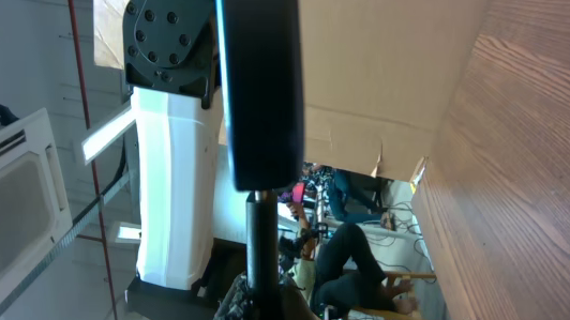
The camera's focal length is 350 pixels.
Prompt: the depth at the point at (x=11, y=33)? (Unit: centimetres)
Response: 268.0 cm

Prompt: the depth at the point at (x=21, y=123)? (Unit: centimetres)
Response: 212.6 cm

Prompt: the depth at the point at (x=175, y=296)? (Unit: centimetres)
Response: 30.4 cm

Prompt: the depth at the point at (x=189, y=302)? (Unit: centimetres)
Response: 30.6 cm

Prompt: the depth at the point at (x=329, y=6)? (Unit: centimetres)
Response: 71.4 cm

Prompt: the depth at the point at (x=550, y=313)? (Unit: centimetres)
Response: 39.3 cm

